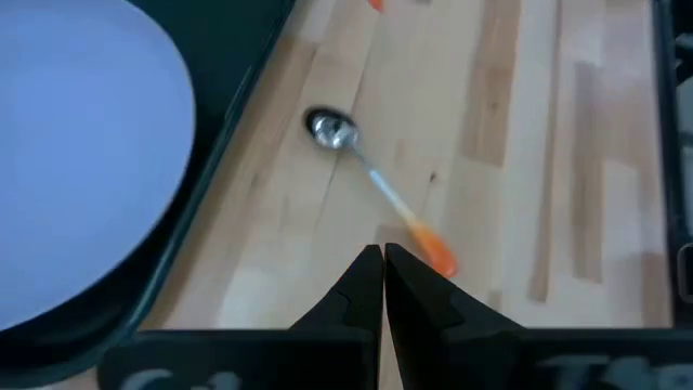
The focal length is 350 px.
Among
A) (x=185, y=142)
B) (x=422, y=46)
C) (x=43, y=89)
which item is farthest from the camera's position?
(x=422, y=46)

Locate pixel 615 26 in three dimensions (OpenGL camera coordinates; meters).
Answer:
(0.275, 0.178, -0.359)

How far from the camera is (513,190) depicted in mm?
281

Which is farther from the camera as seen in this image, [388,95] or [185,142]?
[388,95]

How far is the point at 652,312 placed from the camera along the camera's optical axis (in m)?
0.259

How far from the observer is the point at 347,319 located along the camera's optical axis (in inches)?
2.43

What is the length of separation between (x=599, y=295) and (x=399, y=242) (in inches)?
6.12

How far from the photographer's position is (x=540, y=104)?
1.028 ft

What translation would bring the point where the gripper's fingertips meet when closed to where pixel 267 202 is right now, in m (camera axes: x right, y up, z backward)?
(-0.070, 0.017, -0.146)

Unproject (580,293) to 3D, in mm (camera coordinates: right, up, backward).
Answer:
(171, -70, -258)

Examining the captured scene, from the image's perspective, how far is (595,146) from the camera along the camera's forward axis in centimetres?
30.4

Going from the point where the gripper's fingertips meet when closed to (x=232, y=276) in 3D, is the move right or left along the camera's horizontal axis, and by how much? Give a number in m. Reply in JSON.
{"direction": "left", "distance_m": 0.089}

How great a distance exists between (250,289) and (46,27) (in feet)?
0.831

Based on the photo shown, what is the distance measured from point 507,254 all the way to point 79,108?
334 mm

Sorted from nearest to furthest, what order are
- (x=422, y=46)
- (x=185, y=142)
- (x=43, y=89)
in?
(x=185, y=142) → (x=43, y=89) → (x=422, y=46)

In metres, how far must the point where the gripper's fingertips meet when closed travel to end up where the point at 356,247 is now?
0.143

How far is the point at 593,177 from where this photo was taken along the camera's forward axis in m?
0.294

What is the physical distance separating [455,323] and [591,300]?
26.0 centimetres

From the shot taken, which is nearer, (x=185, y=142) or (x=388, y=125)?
(x=185, y=142)

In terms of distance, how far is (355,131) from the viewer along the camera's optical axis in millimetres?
280

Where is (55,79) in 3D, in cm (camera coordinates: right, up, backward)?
(-22.0, 8.9, -26.0)

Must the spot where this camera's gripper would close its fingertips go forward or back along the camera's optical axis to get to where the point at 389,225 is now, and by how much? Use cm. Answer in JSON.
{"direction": "forward", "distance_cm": 15.0}

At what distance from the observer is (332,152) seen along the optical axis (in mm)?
275

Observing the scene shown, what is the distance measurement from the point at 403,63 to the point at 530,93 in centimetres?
11.9

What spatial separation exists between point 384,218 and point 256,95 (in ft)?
0.471

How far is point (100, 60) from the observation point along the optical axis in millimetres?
265

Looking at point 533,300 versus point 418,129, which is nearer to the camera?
point 533,300
